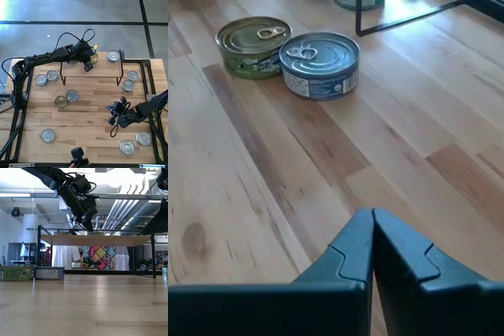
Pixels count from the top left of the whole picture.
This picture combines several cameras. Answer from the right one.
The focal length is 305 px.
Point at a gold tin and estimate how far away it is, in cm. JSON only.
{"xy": [256, 46], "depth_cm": 33.3}
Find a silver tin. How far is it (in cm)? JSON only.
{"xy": [320, 63], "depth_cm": 31.6}
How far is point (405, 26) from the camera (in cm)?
43.3
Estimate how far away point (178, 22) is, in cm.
43.1
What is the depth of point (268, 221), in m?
0.233
